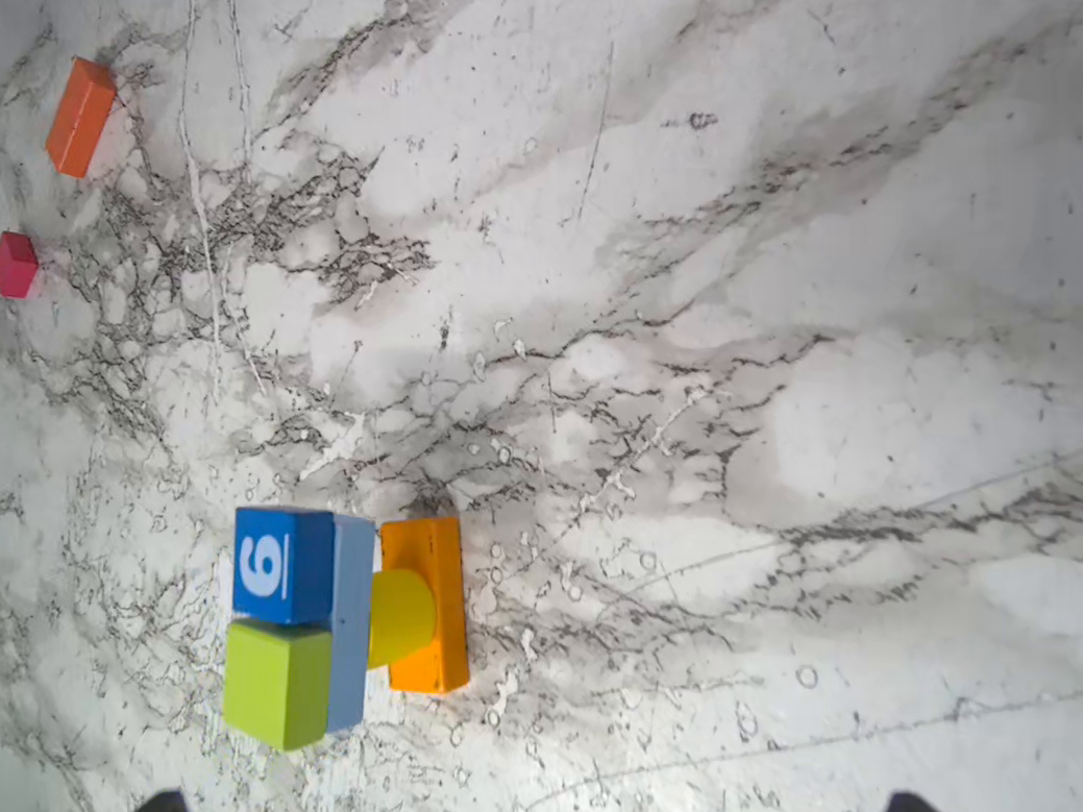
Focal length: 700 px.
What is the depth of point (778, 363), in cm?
19.7
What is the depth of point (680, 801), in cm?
20.9
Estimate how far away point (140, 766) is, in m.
0.38
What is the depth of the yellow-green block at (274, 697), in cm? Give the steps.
True size ≈ 3.2 cm
Opposite edges: (270, 744), (281, 627)
Size in pixels = √((281 - 270)² + (744 - 627)²) = 118 px
Depth = focal length · true size / size in pixels = 700 · 3.2 / 118 = 19.0 cm
